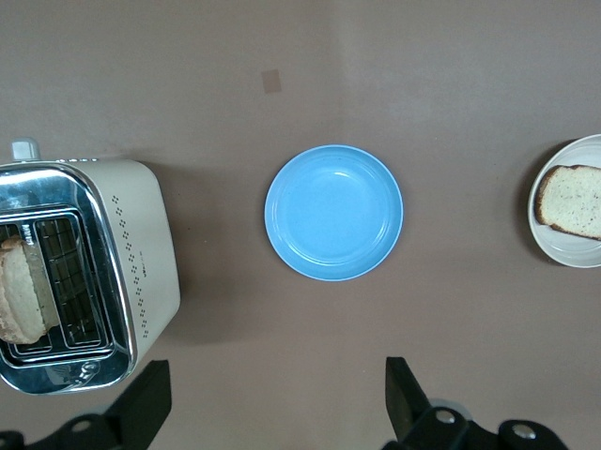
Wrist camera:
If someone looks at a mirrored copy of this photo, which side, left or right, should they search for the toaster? right
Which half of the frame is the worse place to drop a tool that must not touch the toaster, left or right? left
